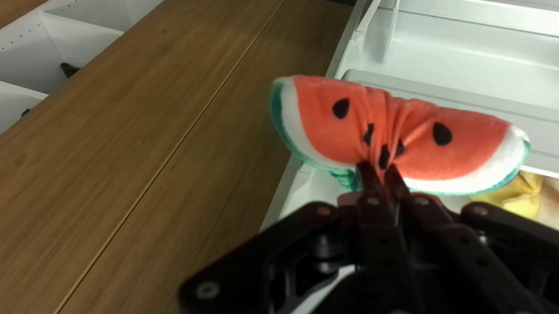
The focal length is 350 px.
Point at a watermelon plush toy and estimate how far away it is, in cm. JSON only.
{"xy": [332, 121], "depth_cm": 16.5}
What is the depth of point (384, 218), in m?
0.115
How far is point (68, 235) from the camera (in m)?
0.580
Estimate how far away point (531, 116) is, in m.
0.360
